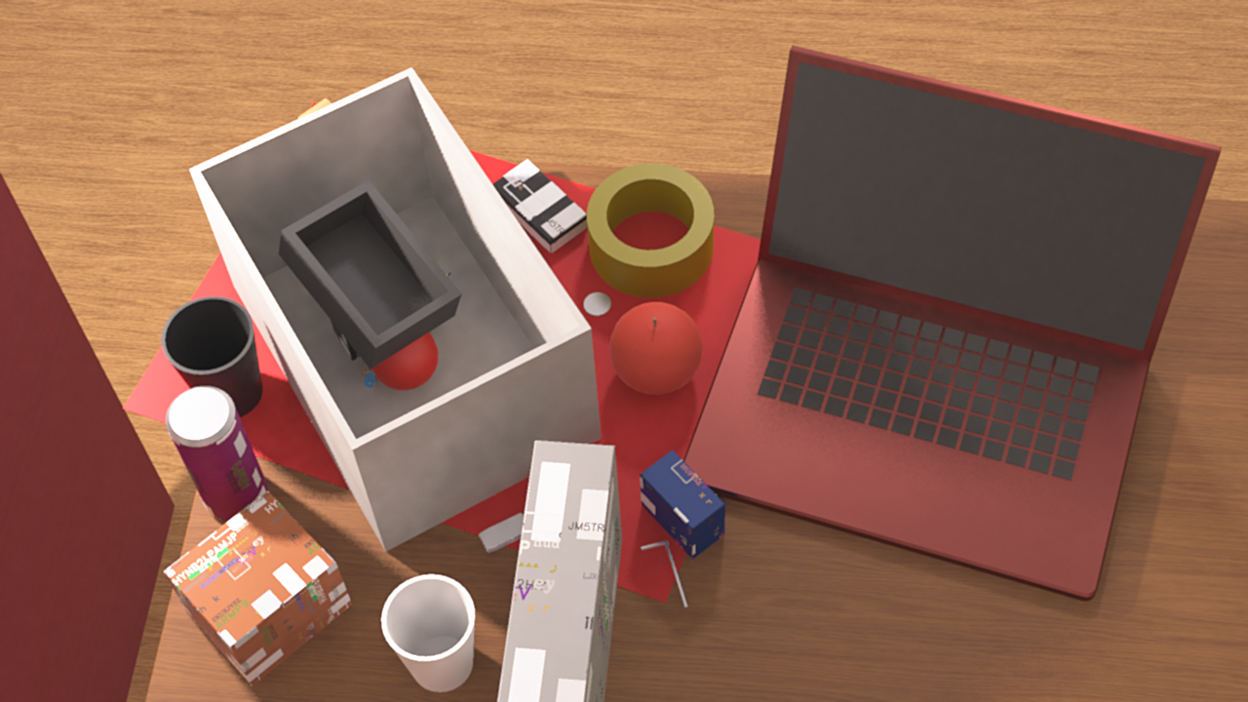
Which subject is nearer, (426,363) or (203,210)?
(426,363)

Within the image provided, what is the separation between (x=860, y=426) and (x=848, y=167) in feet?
0.701

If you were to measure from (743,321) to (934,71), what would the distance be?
50.43 inches

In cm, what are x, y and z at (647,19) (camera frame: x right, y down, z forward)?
(3.6, -50.3, 283.7)

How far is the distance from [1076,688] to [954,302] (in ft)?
1.135

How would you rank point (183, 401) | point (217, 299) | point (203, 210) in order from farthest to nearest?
point (203, 210) → point (217, 299) → point (183, 401)

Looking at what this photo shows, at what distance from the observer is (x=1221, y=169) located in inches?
104.37

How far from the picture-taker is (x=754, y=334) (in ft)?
5.208

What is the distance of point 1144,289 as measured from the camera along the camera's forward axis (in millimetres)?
1520

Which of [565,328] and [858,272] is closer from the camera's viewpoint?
[565,328]

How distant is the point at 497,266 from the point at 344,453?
0.235 m

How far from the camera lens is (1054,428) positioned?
5.015 feet

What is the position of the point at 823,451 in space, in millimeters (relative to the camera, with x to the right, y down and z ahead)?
(162, 82, 1526)

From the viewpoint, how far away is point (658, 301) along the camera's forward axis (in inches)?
63.89

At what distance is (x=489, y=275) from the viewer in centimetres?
162.3

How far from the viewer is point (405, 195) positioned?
5.463ft

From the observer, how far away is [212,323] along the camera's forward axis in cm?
155.2
